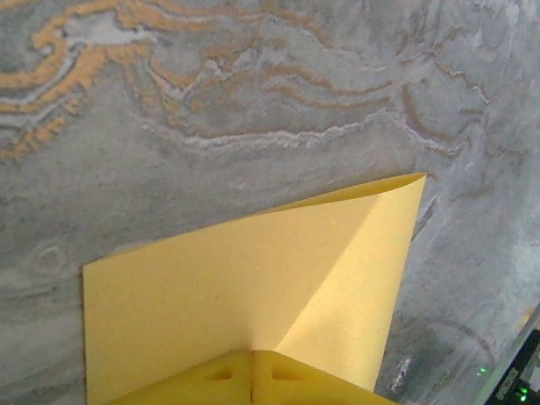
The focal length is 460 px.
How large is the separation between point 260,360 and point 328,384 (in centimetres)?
1.5

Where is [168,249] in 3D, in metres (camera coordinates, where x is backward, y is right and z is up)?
(-0.067, -0.015, -0.007)

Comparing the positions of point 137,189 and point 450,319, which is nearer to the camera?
point 137,189

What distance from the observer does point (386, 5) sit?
93mm

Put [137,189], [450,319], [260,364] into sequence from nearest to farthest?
[137,189], [260,364], [450,319]

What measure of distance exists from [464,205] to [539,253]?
0.702ft

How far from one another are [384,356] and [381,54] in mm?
102

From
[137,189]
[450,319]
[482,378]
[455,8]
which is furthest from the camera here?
[482,378]

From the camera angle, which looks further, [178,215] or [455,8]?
[455,8]

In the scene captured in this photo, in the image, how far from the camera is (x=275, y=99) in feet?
0.250

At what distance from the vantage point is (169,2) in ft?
0.184

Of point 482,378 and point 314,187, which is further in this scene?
point 482,378

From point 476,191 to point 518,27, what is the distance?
5.8 cm

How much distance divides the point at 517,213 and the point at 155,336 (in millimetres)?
228

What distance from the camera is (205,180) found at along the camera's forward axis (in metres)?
0.070

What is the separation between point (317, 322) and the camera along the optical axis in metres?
0.106

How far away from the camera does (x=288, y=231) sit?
0.088 meters

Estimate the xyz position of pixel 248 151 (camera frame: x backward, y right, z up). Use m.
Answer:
(-0.075, -0.004, 0.008)

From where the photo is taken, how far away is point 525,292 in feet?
1.137

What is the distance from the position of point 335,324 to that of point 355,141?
45 mm

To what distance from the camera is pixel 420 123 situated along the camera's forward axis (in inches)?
4.80

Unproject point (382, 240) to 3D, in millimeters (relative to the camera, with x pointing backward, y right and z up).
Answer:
(-118, 28, -10)

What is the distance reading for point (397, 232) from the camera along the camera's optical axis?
0.408 ft
